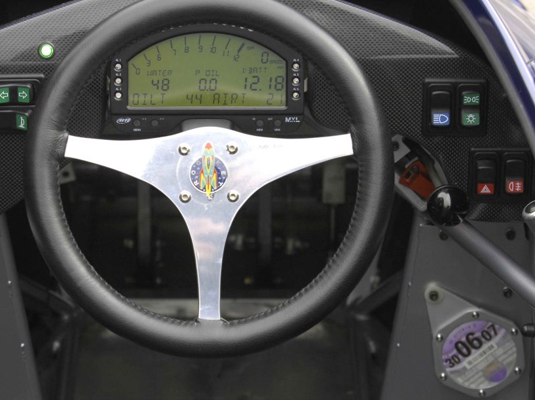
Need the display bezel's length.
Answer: roughly 6.7 inches
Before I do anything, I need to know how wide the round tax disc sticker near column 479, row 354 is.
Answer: roughly 3.0 inches
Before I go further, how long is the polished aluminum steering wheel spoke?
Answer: roughly 9.4 inches
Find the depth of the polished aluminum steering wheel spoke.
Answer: roughly 40.2 inches
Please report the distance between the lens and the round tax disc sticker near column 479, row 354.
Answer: roughly 49.4 inches
